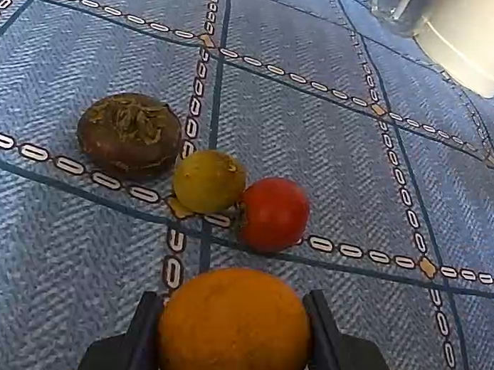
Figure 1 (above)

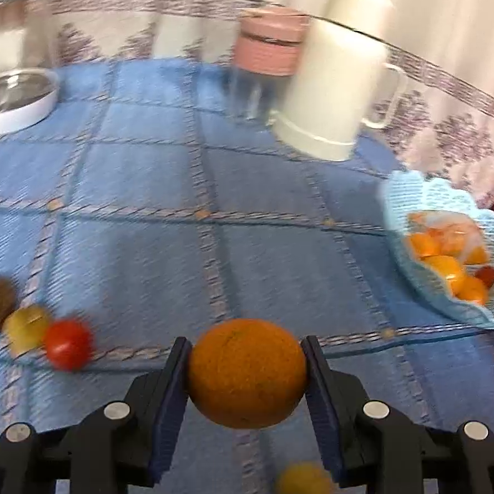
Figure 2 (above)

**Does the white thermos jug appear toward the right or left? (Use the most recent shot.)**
right

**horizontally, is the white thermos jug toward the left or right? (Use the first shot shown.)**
right

